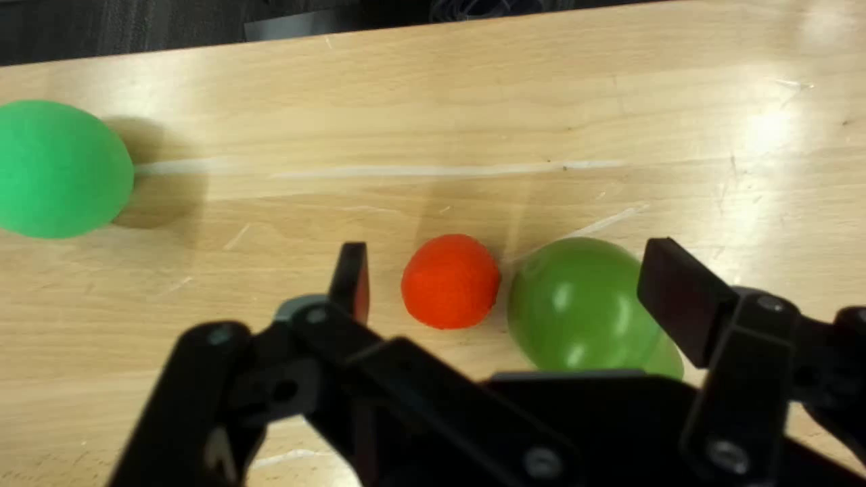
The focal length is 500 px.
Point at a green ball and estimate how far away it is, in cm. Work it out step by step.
Pixel: (60, 168)
Edge pixels: (67, 105), (67, 237)
Size in the image = 237 - 105 = 132 px
Real size ≈ 5.7 cm
Depth = focal length * real size / size in the image = 500 * 5.7 / 132 = 21.6 cm
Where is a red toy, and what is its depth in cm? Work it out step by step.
Pixel: (450, 280)
Edge pixels: (401, 281), (499, 281)
Size in the image = 499 - 401 = 98 px
Real size ≈ 4.4 cm
Depth = focal length * real size / size in the image = 500 * 4.4 / 98 = 22.4 cm
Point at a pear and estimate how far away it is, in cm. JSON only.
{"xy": [585, 304], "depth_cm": 19.7}
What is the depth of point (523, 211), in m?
0.249
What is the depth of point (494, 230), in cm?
25.0
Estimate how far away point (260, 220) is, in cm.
25.4
